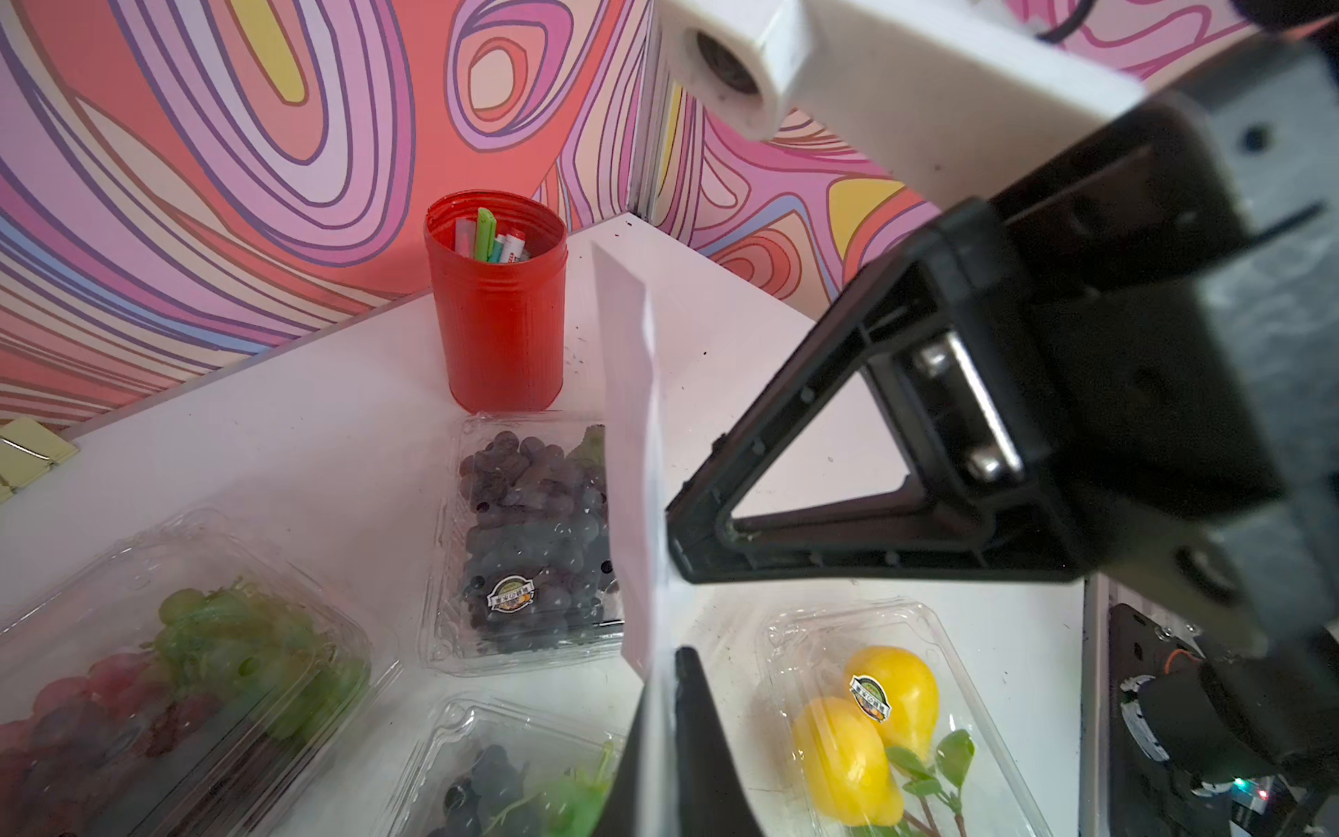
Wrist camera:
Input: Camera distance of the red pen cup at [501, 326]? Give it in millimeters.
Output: The depth is 373 millimeters.
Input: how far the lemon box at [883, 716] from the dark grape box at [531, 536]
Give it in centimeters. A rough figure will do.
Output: Somewhere around 23 centimeters.
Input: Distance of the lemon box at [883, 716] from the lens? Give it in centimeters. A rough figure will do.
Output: About 27 centimeters from the camera.
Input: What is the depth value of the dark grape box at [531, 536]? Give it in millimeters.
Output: Depth: 296 millimeters.
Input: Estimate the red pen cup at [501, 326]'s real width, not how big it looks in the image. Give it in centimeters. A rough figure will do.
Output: Maybe 10 centimeters.
